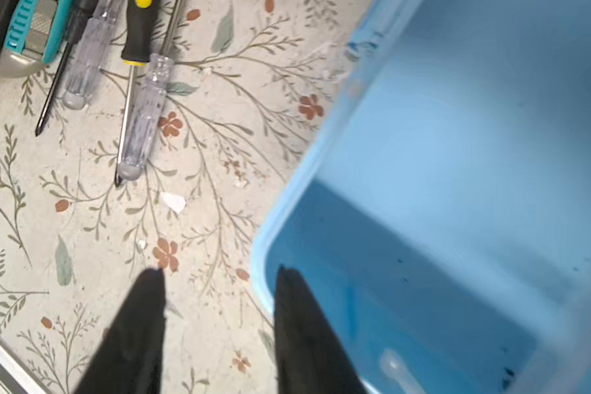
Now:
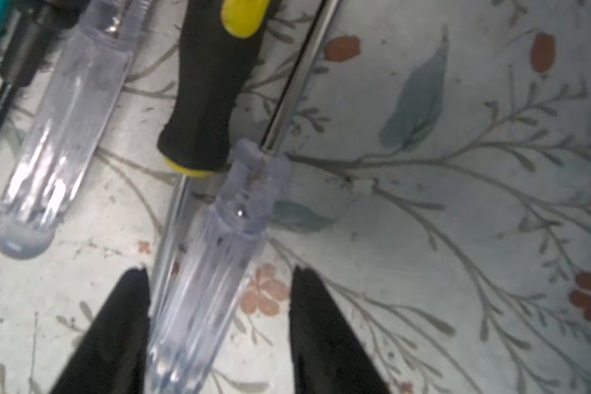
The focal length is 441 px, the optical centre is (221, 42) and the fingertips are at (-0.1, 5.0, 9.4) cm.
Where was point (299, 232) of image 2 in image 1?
[184, 95]
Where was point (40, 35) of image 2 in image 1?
[80, 22]
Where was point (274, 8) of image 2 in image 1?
out of view
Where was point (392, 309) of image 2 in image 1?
[225, 125]
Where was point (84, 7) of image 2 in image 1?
[95, 9]
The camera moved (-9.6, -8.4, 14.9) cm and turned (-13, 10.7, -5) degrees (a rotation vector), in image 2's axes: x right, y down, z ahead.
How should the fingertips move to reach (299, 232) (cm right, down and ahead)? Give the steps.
In image 1: (184, 95)
Lens distortion: small
With the camera's turn undone = (184, 95) rotated by (13, -10.7, 5) degrees = (98, -13)
Disparity in y = -13 - 232 = -245 px
Pixels from centre = -13 - 42 = -55 px
Depth = (focal length × move down - pixels from centre × move ahead) / disparity = (441 × (-8.4) - (-55) × 14.9) / (-245) = (-3704.4 - (-819.5)) / (-245) = -2884.9 / (-245) = 11.8 cm
Right of the camera ≈ 2.1 cm
Down from the camera ≈ 4.8 cm
Offset = (right, down, depth) - fingertips = (2.1, 4.8, 11.8) - (-0.1, 5.0, 9.4) = (2.2, -0.2, 2.4) cm
Between the fingers? no
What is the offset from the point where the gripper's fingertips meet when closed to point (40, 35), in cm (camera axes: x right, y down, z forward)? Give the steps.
In image 1: (80, 22)
Lens distortion: small
With the camera's turn undone = (80, 22) rotated by (13, -10.7, 5) degrees = (-19, -106)
Disparity in y = -106 - 35 = -141 px
Pixels from centre = -106 - 42 = -148 px
Depth = (focal length × move down - pixels from centre × move ahead) / disparity = (441 × (-8.4) - (-148) × 14.9) / (-141) = (-3704.4 - (-2205.2)) / (-141) = -1499.2 / (-141) = 10.6 cm
Right of the camera = (x - centre x) × depth / focal length = (40 - 221) × 10.6 / 441 = -4.4 cm
Down from the camera = (y - centre y) × depth / focal length = (35 - 42) × 10.6 / 441 = -0.2 cm
Offset = (right, down, depth) - fingertips = (-4.4, -0.2, 10.6) - (-0.1, 5.0, 9.4) = (-4.3, -5.2, 1.2) cm
Between the fingers? no
